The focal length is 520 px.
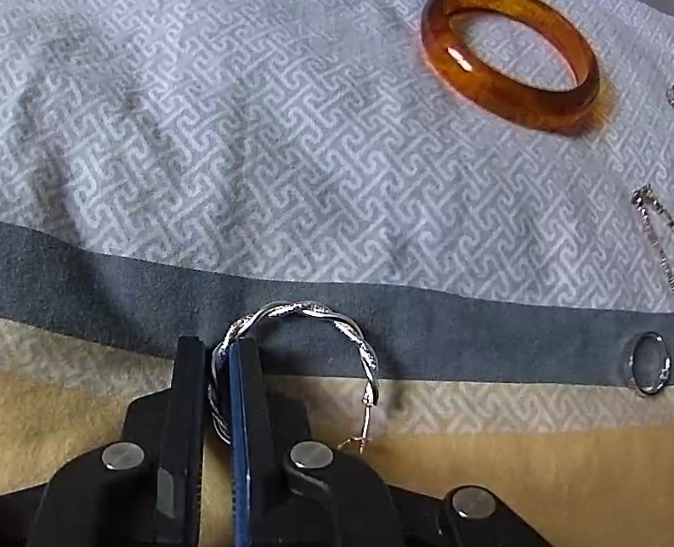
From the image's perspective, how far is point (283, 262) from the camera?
0.128 m

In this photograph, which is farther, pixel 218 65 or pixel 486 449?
pixel 218 65

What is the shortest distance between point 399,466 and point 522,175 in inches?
3.79

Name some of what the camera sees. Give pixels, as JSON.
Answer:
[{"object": "twisted silver bangle", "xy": [339, 333]}]

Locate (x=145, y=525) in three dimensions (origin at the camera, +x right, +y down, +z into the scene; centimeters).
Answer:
(-2.7, 3.9, 7.0)

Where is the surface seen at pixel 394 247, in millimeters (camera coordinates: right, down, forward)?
(15, -7, 138)

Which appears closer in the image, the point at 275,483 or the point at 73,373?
the point at 275,483

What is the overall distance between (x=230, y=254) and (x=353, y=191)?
39 mm

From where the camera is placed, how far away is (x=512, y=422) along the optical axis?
0.126 m

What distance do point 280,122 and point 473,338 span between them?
0.262 feet

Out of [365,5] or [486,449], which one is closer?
[486,449]

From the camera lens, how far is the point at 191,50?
0.149m

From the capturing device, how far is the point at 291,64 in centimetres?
15.6

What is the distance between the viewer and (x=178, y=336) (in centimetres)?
11.2

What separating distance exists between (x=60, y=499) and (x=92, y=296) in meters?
0.056

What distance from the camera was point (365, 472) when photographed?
8.3 cm

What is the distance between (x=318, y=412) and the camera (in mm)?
116

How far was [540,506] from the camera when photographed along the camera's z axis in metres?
0.117
